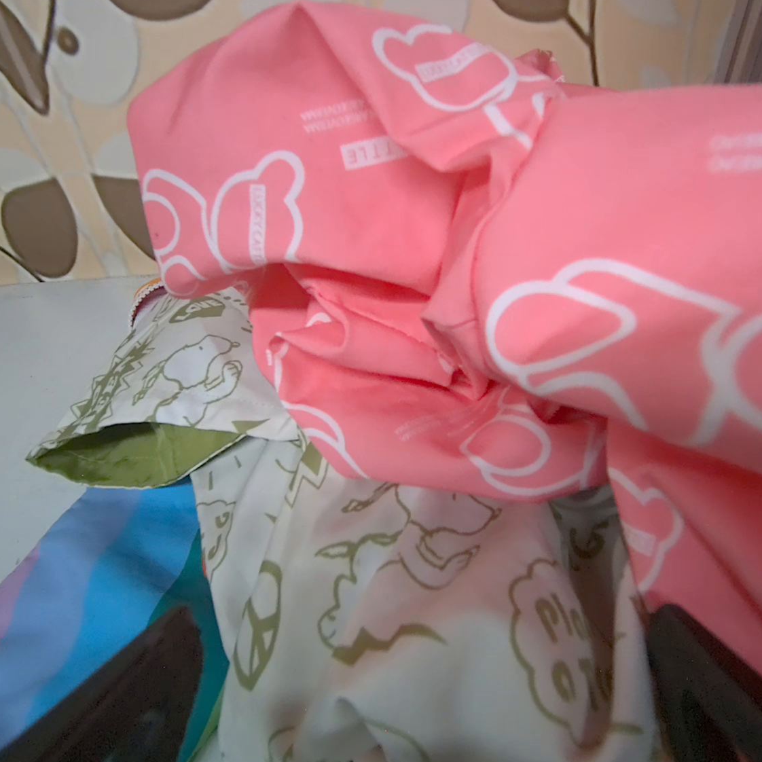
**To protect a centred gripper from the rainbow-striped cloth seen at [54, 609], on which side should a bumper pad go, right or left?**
Left

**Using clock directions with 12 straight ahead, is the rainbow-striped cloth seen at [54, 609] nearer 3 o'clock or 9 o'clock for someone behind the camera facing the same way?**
9 o'clock

